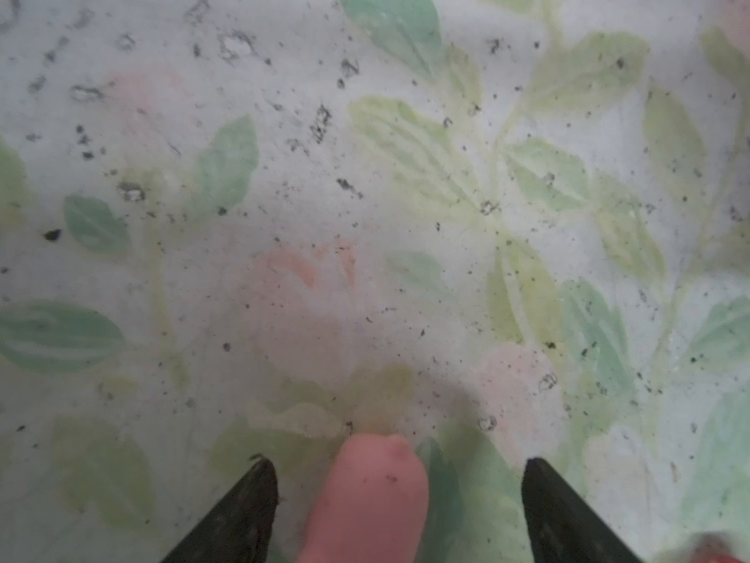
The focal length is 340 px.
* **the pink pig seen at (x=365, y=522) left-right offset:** 0.3 inches left.
